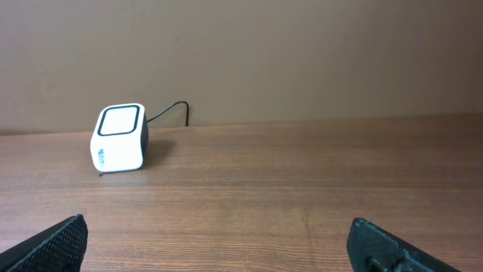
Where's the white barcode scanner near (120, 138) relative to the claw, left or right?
left

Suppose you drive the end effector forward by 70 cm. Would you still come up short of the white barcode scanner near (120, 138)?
no

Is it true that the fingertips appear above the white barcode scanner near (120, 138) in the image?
no

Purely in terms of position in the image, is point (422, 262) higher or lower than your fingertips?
lower

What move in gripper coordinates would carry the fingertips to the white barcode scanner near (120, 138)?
left: 17.1 cm, then down: 13.9 cm, then forward: 35.1 cm

